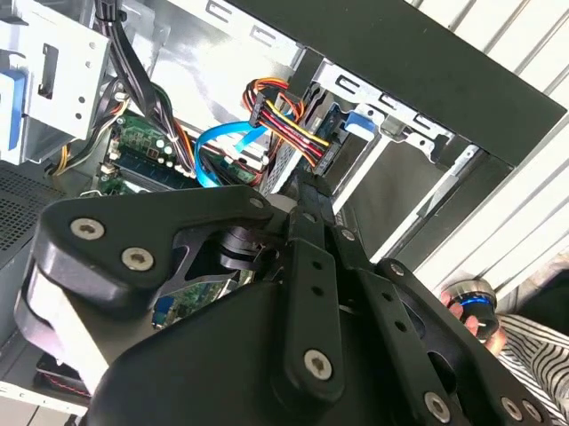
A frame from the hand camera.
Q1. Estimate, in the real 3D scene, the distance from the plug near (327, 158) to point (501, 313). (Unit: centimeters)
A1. About 72.6 cm.

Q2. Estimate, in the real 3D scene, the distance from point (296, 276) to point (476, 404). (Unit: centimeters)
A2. About 5.2 cm.

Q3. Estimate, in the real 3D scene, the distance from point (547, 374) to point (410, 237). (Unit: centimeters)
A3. About 67.7 cm.

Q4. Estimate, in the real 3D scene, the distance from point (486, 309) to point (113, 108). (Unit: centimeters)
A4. About 48.6 cm.

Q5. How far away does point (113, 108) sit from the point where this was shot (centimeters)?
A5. Estimated at 31.2 cm.

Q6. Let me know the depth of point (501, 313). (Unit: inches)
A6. The depth is 29.0 in.

